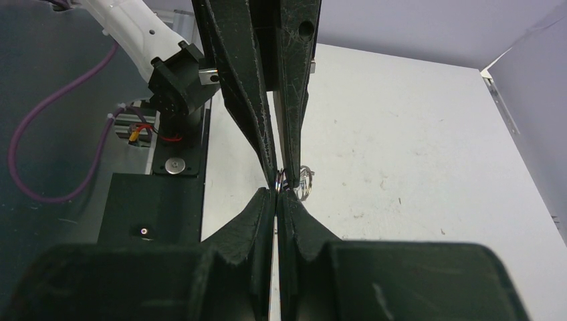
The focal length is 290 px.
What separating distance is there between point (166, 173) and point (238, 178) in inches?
4.39

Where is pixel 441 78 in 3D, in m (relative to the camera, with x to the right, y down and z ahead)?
(0.409, -0.208, 0.736)

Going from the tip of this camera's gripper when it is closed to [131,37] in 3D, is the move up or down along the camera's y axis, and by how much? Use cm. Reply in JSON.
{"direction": "up", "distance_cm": 17.3}

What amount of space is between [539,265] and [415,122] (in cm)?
35.2

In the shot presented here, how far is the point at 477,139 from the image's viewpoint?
0.66 metres

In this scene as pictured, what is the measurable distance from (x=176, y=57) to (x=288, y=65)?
283 millimetres

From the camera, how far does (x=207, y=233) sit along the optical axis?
1.383ft

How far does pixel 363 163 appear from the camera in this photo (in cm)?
55.0

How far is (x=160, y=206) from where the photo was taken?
16.60 inches

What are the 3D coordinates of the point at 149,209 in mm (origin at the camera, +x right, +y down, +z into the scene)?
(-190, 71, 415)

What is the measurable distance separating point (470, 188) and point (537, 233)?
0.504ft

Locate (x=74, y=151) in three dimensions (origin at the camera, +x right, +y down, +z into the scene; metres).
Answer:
(-0.312, -0.013, 0.434)

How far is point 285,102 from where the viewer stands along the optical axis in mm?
145

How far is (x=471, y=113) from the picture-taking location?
27.55 inches

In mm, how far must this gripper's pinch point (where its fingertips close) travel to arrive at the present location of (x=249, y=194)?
324

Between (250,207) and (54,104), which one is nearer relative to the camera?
(250,207)

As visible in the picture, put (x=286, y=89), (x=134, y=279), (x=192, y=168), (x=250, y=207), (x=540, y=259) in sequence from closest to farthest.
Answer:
(x=134, y=279) → (x=250, y=207) → (x=286, y=89) → (x=192, y=168) → (x=540, y=259)

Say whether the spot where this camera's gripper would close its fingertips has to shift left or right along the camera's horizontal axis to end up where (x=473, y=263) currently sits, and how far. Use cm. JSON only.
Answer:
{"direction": "right", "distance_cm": 2.5}

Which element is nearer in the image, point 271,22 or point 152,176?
point 271,22

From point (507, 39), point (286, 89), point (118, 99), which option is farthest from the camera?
point (507, 39)

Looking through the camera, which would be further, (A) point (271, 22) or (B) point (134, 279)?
(A) point (271, 22)

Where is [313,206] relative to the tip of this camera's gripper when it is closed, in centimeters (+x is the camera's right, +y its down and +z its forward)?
(5.6, 6.0, 33.4)

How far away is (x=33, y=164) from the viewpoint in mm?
412

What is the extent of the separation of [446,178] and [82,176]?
2.115ft

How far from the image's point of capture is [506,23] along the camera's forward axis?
2.240 ft

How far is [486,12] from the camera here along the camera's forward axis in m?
0.65

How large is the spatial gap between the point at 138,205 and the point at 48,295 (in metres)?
0.43
